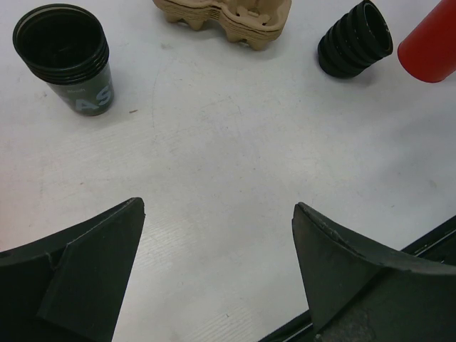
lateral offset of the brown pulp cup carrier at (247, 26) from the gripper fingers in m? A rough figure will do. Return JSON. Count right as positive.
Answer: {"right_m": 0.03}
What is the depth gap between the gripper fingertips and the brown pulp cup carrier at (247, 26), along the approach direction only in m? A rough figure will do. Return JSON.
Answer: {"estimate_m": 0.35}
